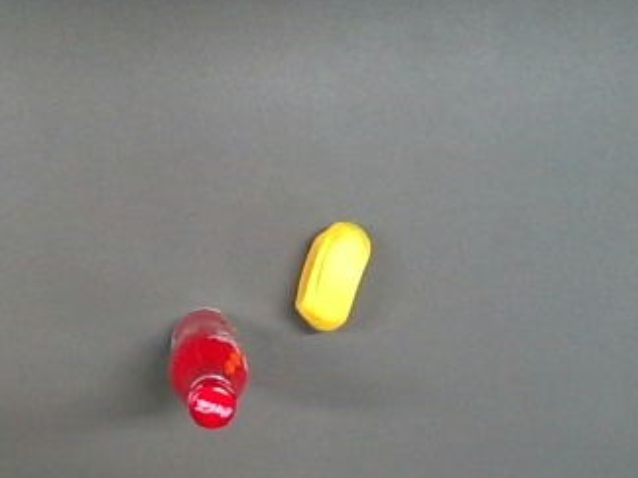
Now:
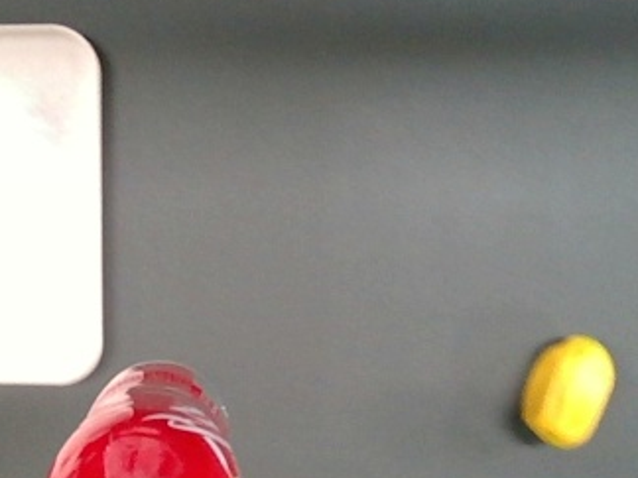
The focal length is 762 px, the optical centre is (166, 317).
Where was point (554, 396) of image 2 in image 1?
[313, 281]
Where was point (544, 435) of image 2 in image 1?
[311, 320]
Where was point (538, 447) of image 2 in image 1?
[308, 332]
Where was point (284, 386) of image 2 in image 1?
[67, 283]
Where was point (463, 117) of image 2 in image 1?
[221, 11]
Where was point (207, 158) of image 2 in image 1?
out of view
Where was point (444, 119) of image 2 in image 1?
[202, 14]
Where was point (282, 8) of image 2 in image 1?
out of view
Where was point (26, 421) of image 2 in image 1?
out of view
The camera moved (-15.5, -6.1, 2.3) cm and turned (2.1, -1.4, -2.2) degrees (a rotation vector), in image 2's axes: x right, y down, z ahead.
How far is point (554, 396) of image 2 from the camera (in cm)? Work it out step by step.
In image 1: (313, 281)
Lens distortion: small
Without the rotation = (313, 281) rotated by (-2.1, 1.4, 2.2) degrees = (333, 315)
Shift in x = 333 − 554 = -221 px
Pixels from centre = 333 − 166 = 167 px
Depth = (focal length × move right − pixels from centre × move ahead) / shift = (762 × (-15.5) − 167 × 2.3) / (-221) = (-11811 − 384.1) / (-221) = -12195.1 / (-221) = 55.2 cm
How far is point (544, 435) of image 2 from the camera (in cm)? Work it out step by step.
In image 1: (311, 320)
Lens distortion: small
Without the rotation = (311, 320) rotated by (-2.1, 1.4, 2.2) degrees = (330, 354)
Shift in x = 330 − 544 = -214 px
Pixels from centre = 330 − 166 = 164 px
Depth = (focal length × move right − pixels from centre × move ahead) / shift = (762 × (-15.5) − 164 × 2.3) / (-214) = (-11811 − 377.2) / (-214) = -12188.2 / (-214) = 57.0 cm
